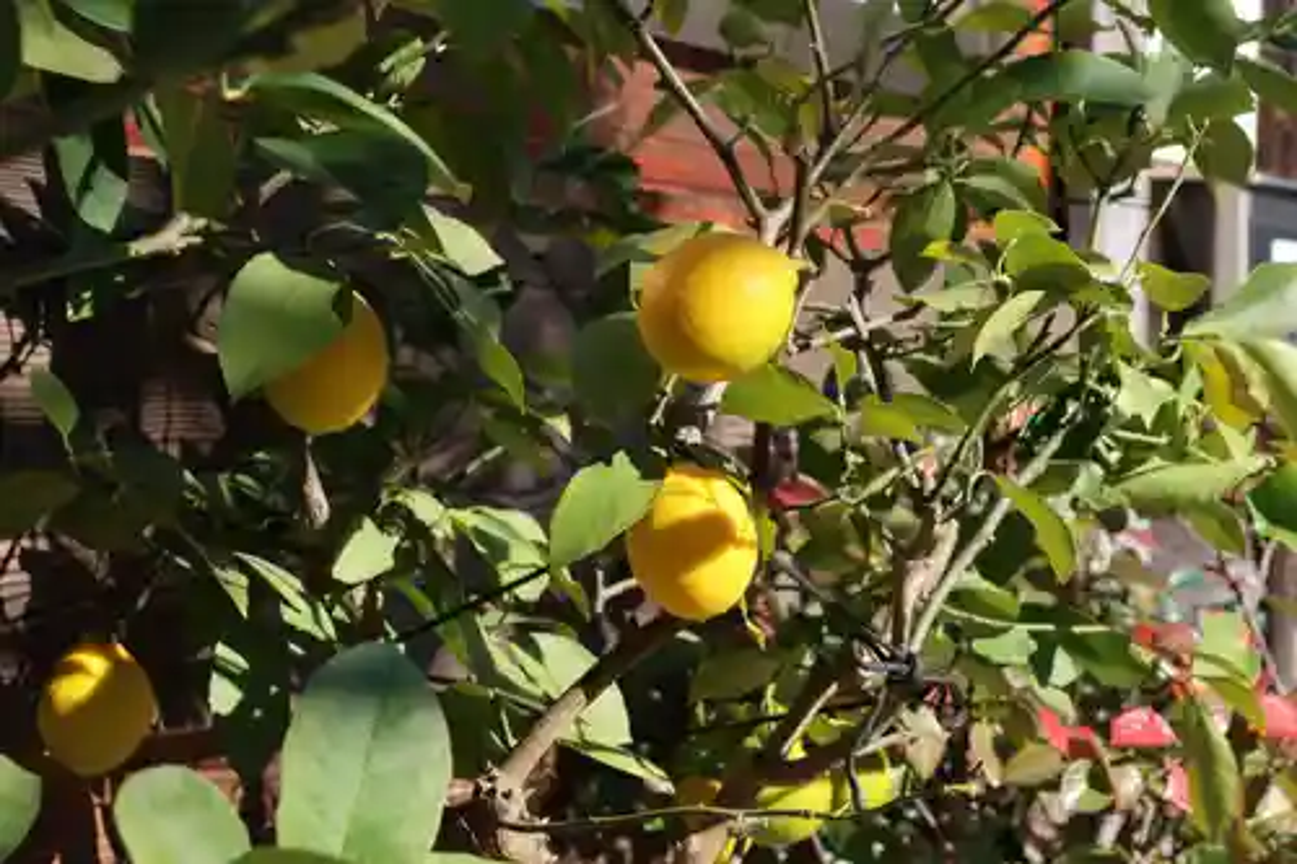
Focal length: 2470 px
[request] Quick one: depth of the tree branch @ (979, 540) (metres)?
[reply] 1.3 metres.
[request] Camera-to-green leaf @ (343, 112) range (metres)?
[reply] 0.9 metres.
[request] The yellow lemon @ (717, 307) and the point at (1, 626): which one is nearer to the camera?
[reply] The yellow lemon @ (717, 307).
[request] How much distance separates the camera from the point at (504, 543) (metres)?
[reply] 1.3 metres.
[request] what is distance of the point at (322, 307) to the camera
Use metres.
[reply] 1.0 metres.
